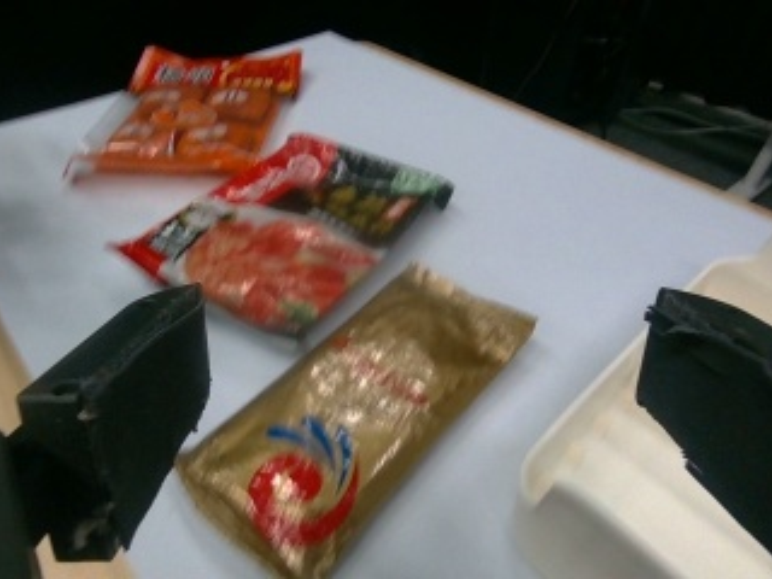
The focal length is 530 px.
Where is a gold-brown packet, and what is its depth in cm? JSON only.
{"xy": [290, 476], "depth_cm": 23.8}
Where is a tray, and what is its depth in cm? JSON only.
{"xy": [594, 536], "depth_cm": 17.3}
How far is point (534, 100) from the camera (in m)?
1.689
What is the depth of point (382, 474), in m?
0.244
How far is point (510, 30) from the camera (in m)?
1.531
